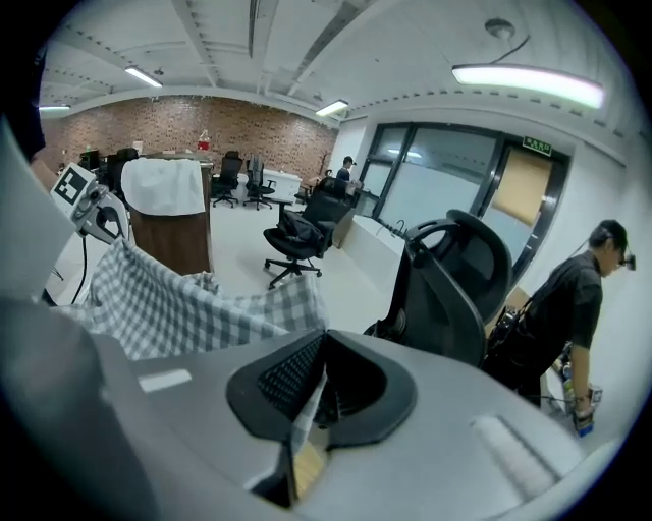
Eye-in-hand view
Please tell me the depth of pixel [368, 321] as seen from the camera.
1.47 meters

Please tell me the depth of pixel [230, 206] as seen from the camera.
2.94 meters

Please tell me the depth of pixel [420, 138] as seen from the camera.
2.11 meters

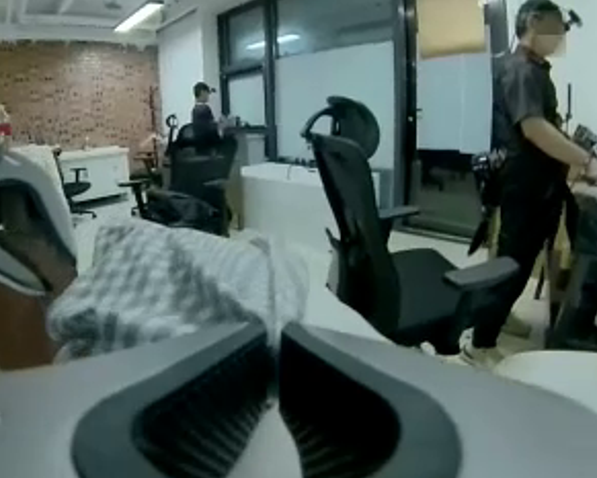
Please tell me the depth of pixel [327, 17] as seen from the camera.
2.69 meters

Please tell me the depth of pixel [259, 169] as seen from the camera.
3.24 meters

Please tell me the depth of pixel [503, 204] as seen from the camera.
1.16 meters

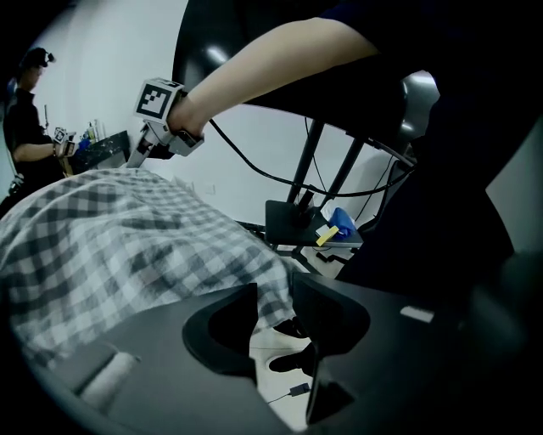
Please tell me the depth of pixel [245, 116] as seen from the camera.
0.63 meters

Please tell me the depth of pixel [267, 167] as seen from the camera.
0.84 meters

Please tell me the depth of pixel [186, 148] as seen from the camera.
0.22 meters

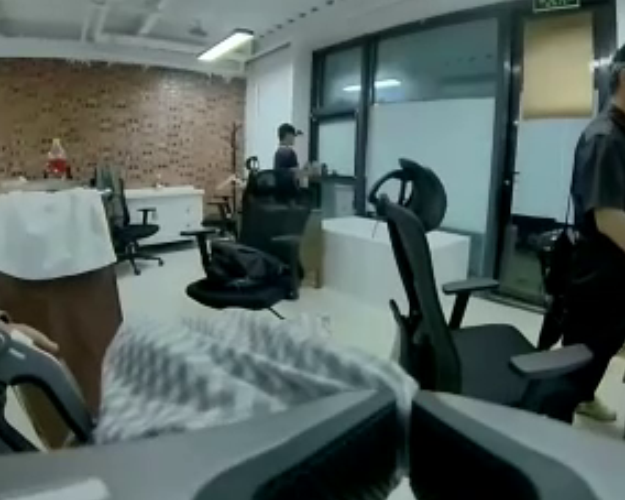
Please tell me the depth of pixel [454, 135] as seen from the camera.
2.70 meters

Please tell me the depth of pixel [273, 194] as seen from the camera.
2.16 meters

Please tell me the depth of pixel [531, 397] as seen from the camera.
0.70 meters

